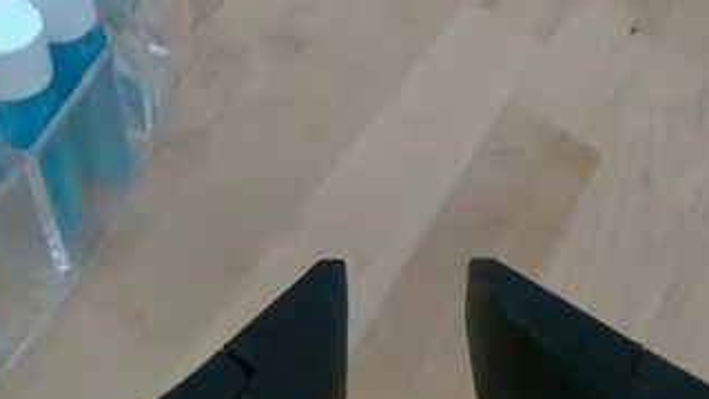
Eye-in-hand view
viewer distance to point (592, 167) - 12.6 in
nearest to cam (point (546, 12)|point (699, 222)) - Point (699, 222)
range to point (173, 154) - 11.3 in
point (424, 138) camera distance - 12.3 in
